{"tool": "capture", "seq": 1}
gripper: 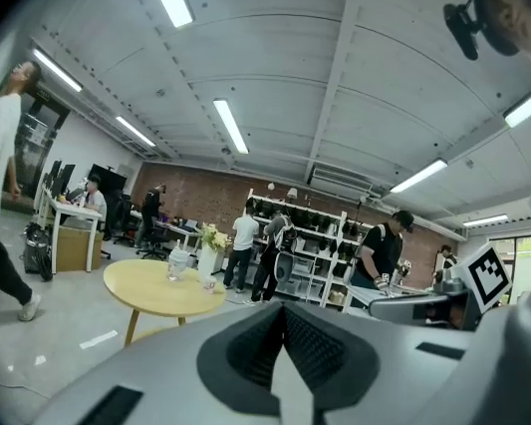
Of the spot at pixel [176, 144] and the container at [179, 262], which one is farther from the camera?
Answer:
My answer is the spot at pixel [176, 144].
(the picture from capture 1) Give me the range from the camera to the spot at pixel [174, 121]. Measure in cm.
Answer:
284 cm from the camera.
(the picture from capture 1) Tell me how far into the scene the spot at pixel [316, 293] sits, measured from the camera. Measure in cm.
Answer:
The depth is 259 cm.
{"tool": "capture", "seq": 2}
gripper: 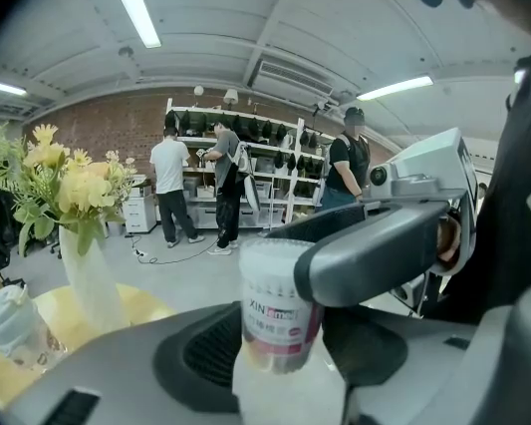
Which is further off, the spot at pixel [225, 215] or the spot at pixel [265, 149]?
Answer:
The more distant is the spot at pixel [265, 149].
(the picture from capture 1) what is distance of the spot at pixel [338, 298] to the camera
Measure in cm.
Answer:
Close to 245 cm.
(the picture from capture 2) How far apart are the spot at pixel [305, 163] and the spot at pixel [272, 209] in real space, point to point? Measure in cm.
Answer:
99 cm
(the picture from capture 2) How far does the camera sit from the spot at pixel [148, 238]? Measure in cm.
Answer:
Its depth is about 199 cm.
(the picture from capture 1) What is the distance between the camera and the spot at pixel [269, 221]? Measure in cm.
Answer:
That's 298 cm.
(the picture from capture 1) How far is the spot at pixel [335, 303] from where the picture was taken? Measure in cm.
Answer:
About 244 cm from the camera.
